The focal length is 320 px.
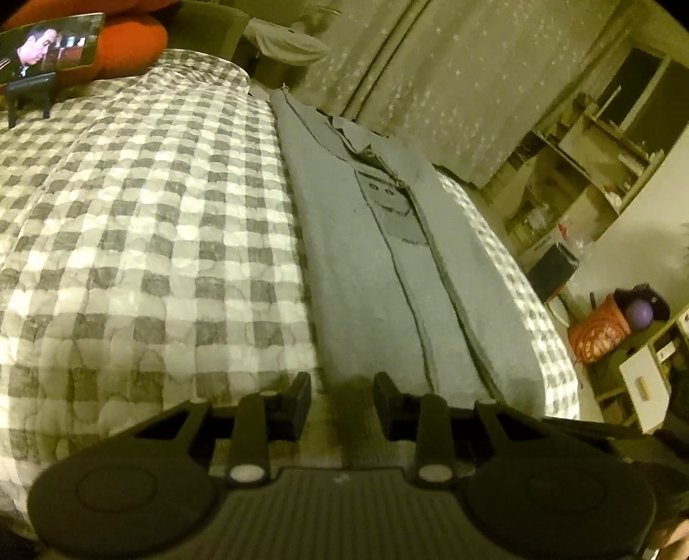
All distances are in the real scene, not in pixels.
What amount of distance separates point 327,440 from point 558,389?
11.86 inches

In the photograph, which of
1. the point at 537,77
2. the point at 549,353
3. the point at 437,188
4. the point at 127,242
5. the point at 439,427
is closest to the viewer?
the point at 439,427

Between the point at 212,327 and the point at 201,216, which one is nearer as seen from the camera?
the point at 212,327

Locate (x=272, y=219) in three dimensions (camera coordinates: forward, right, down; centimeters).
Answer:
(25.3, -5.5, -6.9)

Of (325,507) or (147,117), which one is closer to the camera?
(325,507)

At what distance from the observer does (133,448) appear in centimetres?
6.0

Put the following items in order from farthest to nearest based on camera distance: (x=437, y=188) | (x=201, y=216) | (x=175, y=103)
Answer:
(x=437, y=188) > (x=175, y=103) > (x=201, y=216)

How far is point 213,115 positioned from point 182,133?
0.073 m

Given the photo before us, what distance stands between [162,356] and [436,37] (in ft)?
6.985

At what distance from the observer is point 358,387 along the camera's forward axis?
0.184 meters

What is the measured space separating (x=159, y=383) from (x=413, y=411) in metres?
0.119

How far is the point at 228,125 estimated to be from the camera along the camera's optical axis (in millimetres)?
321

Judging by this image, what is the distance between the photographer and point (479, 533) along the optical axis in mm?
41

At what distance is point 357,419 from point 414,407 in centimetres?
7.3

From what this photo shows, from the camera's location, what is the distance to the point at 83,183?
176mm

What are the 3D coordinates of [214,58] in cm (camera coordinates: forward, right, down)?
(49.5, -26.5, -51.9)

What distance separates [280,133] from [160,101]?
161mm

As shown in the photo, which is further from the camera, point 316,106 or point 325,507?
point 316,106

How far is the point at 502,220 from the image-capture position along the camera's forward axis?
7.051 feet

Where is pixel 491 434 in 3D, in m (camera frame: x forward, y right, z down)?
(0.072, 0.039, 0.034)

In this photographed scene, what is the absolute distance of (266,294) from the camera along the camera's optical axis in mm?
205

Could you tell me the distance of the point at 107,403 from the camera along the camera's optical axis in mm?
118

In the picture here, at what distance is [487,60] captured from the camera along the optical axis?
4.774ft
